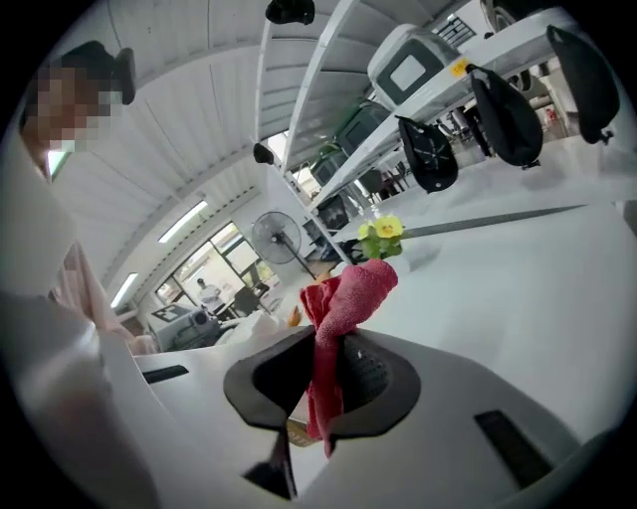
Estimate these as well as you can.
**If I drew a straight line from the spot at column 254, row 283 to the cloth at pixel column 348, row 289, how long would it be, in metres?**
3.49 m.

**Estimate the distance between the camera and the cloth at pixel column 348, row 289. In metres, please.**
0.10 m.

**How much distance lies between the spot at column 194, row 225 and the spot at column 401, row 329, point to point, in metres?**
4.85 m.

**What's the camera depth reading for the spot at column 194, row 225, in metres?**
3.27 m.

**Work out whether the spot at column 400, row 376 or the spot at column 254, row 283 is the more distant one.**
The spot at column 254, row 283.

**In this picture, how far from the camera is the spot at column 422, row 328, in metres?**
0.20 m.

